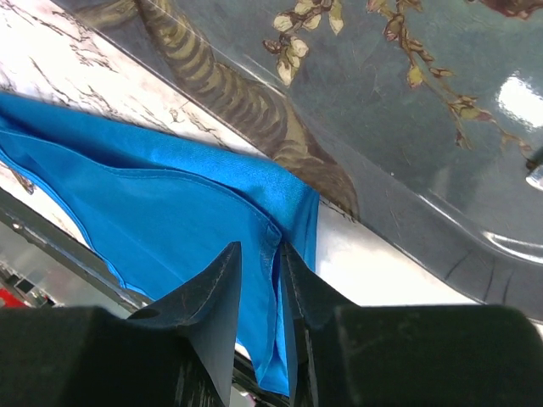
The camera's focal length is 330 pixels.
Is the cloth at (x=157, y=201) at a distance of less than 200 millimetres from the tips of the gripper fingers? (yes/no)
Yes.

